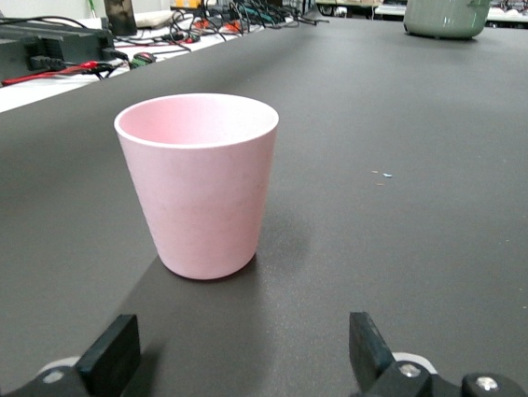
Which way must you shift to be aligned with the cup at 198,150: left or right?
left
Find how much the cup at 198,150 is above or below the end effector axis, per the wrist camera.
up 3.3 inches
